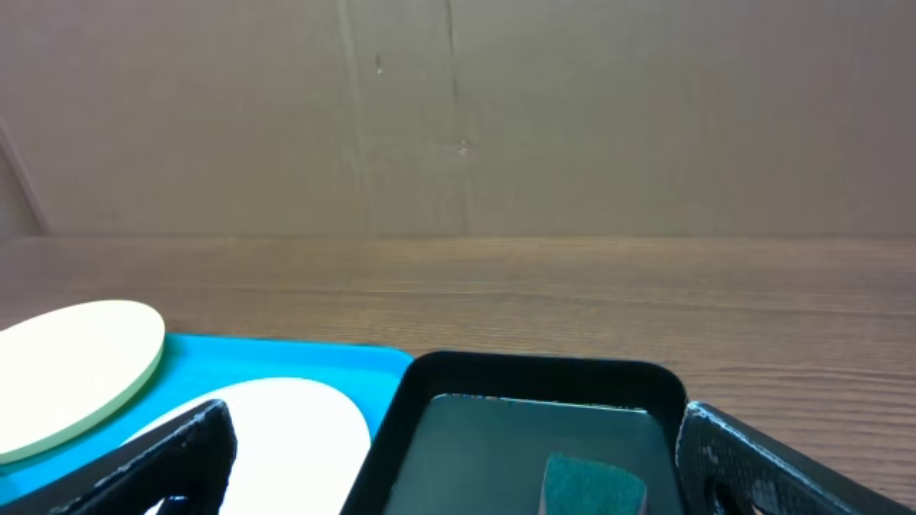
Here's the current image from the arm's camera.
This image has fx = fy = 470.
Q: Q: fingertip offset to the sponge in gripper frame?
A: Right by 7.6 cm; down by 14.7 cm; forward by 10.4 cm.
